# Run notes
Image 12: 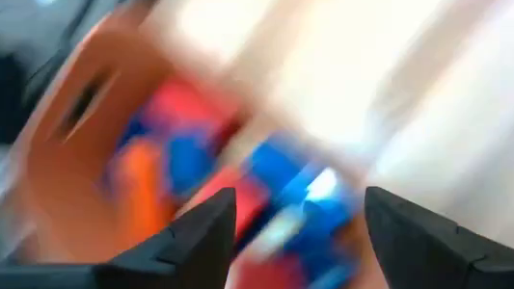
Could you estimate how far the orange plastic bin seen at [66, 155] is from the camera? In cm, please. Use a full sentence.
The depth of the orange plastic bin seen at [66, 155] is 21.7 centimetres.
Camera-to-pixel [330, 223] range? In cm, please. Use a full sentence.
The estimated depth of pixel [330, 223] from the camera is 17.9 centimetres.
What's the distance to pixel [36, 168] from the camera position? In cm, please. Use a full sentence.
Pixel [36, 168] is at a depth of 20.7 centimetres.
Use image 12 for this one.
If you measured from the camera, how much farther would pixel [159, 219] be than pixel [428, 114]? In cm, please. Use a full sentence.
From the viewpoint, pixel [159, 219] is farther than pixel [428, 114] by approximately 2.8 centimetres.
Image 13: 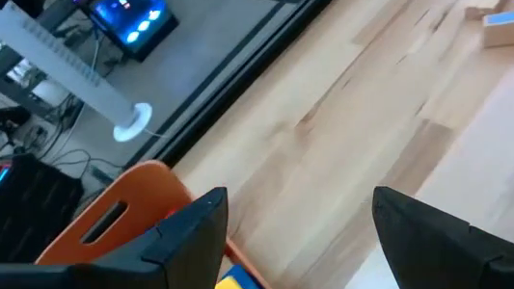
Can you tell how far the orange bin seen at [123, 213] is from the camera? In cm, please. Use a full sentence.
The estimated depth of the orange bin seen at [123, 213] from the camera is 27.4 centimetres.
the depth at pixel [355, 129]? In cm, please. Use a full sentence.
Looking through the camera, pixel [355, 129] is about 28.3 centimetres away.
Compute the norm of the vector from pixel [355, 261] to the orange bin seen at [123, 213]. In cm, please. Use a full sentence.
Pixel [355, 261] and the orange bin seen at [123, 213] are 19.5 centimetres apart.
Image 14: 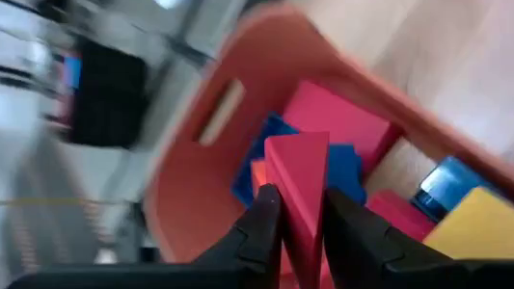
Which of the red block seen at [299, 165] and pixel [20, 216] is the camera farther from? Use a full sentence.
For the red block seen at [299, 165] versus pixel [20, 216], the deeper object is pixel [20, 216].
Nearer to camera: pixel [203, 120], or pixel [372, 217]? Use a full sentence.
Between pixel [203, 120] and pixel [372, 217], the one more in the foreground is pixel [372, 217].
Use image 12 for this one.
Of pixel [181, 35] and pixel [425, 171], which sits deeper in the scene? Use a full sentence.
Between pixel [425, 171] and pixel [181, 35], the one that lies farther from the camera is pixel [181, 35].
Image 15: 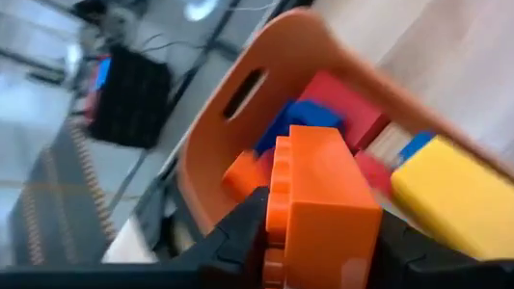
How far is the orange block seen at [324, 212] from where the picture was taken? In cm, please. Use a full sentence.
In camera coordinates, the orange block seen at [324, 212] has a depth of 6.6 centimetres.
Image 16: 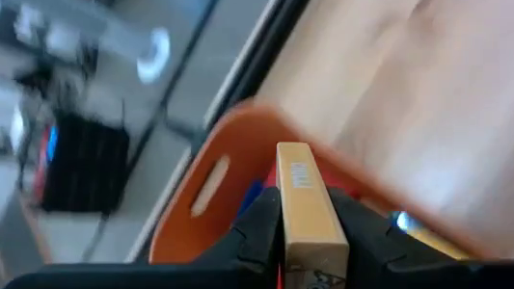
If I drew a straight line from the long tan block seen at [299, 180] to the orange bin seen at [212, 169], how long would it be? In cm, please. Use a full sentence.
The Euclidean distance from the long tan block seen at [299, 180] to the orange bin seen at [212, 169] measures 13.1 centimetres.
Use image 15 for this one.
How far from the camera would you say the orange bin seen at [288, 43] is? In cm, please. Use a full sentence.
The orange bin seen at [288, 43] is at a depth of 21.0 centimetres.
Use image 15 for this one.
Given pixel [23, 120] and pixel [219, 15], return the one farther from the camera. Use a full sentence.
Looking at pixel [23, 120] and pixel [219, 15], the one further back is pixel [23, 120].
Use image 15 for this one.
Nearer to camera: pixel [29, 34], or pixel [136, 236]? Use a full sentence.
Of the two, pixel [29, 34] and pixel [136, 236], the one nearest the camera is pixel [136, 236].
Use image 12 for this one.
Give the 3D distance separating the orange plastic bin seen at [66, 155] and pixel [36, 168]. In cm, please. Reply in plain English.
Straight-line distance, the orange plastic bin seen at [66, 155] to pixel [36, 168]: 1.8 centimetres.
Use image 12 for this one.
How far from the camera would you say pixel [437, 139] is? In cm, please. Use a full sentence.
Pixel [437, 139] sits 17.9 centimetres from the camera.
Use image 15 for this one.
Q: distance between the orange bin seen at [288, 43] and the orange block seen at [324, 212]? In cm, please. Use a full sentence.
The distance from the orange bin seen at [288, 43] to the orange block seen at [324, 212] is 16.7 centimetres.
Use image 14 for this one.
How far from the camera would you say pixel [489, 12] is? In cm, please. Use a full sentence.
In camera coordinates, pixel [489, 12] has a depth of 15.9 centimetres.
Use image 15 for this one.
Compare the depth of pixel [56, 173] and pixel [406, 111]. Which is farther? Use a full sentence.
Ranking pixel [56, 173] and pixel [406, 111] by depth, the farther comes out as pixel [56, 173].
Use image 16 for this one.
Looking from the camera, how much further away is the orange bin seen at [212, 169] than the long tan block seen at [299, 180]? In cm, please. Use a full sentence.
Along the optical axis, the orange bin seen at [212, 169] lies beyond the long tan block seen at [299, 180] by 12.4 centimetres.
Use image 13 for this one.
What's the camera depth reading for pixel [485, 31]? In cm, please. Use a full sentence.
The picture puts pixel [485, 31] at a depth of 25.6 centimetres.
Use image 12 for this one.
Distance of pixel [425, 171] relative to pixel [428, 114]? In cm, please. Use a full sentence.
The estimated distance from pixel [425, 171] to pixel [428, 114] is 3.4 centimetres.
